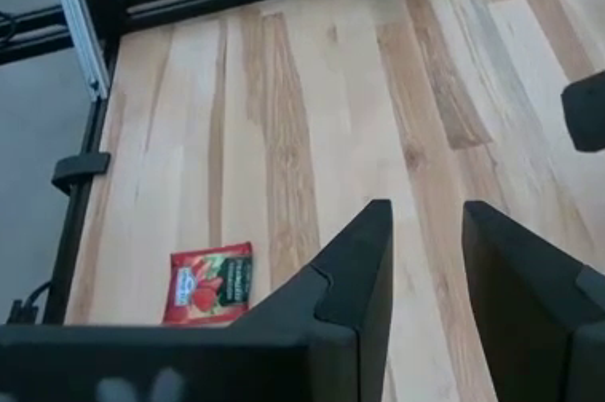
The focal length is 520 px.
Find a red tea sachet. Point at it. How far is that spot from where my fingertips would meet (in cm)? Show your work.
Where the fingertips would meet: pixel (429, 218), depth: about 10.9 cm
Red tea sachet: pixel (211, 271), depth: about 44.2 cm
Forward = object depth - fingertip depth = 44.2 - 10.9 = 33.3 cm
Right of the fingertips: about -15.4 cm
Down from the fingertips: about 10.3 cm
Straight-line distance = sqrt(forward^2 + right^2 + down^2) = sqrt(33.3^2 + (-15.4)^2 + 10.3^2) = 38.1 cm
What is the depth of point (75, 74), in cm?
66.1
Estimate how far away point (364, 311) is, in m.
0.062
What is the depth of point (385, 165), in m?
0.485
